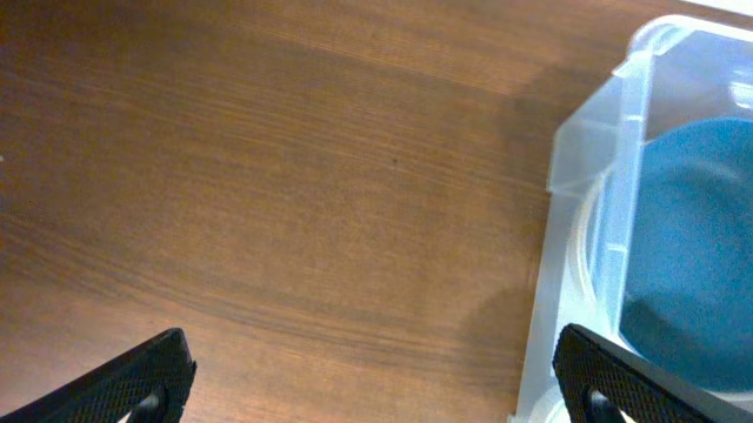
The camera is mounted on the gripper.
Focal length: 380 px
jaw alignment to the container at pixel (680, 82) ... right by 0.234 m / up by 0.034 m
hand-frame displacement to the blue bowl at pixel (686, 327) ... right by 0.264 m / down by 0.158 m / forward by 0.177 m
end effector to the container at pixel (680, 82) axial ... 0.235 m
